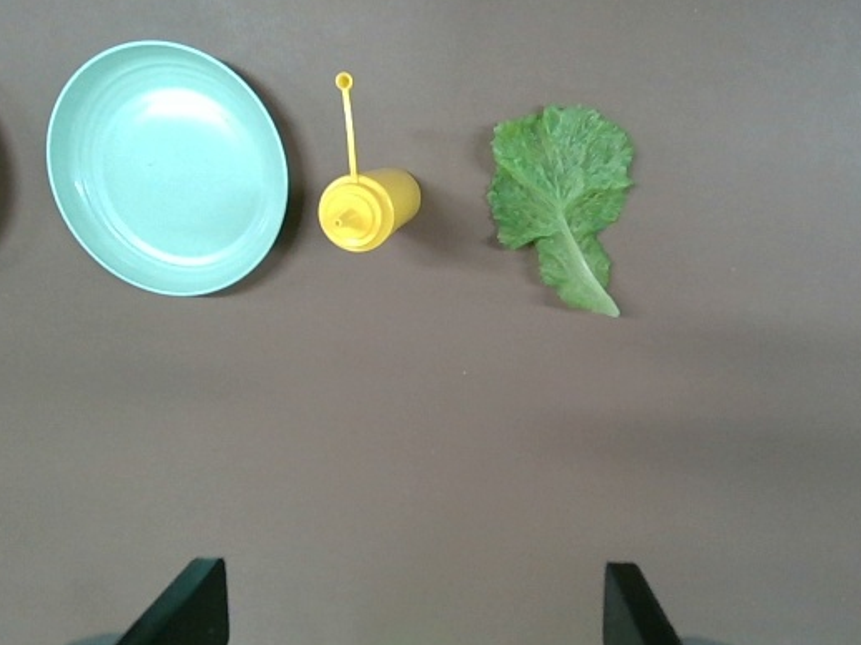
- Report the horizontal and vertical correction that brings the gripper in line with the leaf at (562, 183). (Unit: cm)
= 9.0 right; 14.4 up
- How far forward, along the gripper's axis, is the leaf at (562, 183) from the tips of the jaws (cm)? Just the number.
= 35.7
